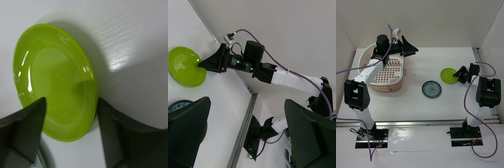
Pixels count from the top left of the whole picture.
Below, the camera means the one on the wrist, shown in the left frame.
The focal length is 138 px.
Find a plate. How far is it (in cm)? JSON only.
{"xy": [56, 80], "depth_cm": 17.5}
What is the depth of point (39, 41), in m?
0.170
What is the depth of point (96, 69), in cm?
14.1
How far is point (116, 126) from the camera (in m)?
0.076
